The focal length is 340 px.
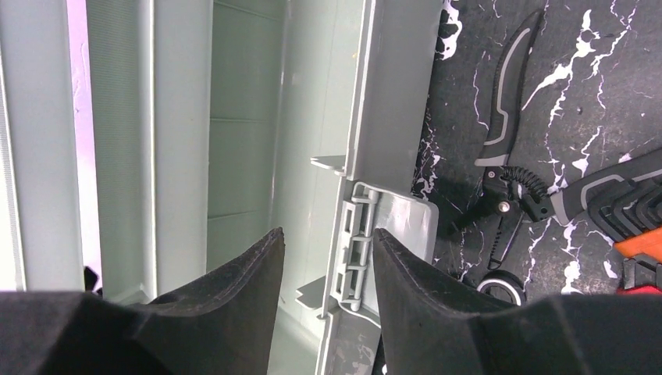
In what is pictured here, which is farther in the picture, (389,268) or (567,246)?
(567,246)

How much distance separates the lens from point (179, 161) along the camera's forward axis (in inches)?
10.12

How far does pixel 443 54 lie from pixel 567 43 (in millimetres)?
82

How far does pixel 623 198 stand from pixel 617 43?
0.09m

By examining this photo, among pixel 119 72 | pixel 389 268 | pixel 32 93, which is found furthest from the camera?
pixel 119 72

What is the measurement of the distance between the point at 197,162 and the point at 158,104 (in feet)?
0.17

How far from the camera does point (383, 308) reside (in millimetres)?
117

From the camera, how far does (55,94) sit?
0.28 metres

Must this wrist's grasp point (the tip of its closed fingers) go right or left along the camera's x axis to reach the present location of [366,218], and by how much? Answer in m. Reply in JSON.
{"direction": "right", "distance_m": 0.029}

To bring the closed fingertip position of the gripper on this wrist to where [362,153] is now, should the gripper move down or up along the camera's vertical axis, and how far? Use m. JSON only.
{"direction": "up", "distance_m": 0.040}

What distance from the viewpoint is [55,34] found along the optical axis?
26.8cm

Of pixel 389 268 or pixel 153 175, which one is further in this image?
pixel 153 175

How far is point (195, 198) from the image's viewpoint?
0.28 metres

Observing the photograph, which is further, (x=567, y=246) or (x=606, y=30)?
(x=567, y=246)

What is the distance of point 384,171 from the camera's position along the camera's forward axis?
22.9 cm

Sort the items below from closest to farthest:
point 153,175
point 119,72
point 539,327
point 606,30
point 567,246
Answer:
point 539,327 < point 606,30 < point 567,246 < point 153,175 < point 119,72

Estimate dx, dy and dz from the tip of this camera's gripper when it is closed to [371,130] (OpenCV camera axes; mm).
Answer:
(32, -54, 56)

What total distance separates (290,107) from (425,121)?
15.9 centimetres

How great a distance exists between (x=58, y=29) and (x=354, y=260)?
0.971 ft

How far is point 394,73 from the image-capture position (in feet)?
0.70

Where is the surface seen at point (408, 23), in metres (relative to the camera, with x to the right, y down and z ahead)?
(0.051, -0.110, 0.221)

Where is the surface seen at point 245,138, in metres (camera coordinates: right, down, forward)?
(-0.093, -0.056, 0.364)

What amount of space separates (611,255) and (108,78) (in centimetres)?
44.0

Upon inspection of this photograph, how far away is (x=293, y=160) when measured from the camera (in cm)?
38.9

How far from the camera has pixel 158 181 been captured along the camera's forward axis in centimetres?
25.0

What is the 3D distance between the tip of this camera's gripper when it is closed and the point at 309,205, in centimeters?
23.2

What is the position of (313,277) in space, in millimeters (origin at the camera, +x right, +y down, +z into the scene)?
(-21, 100, 391)
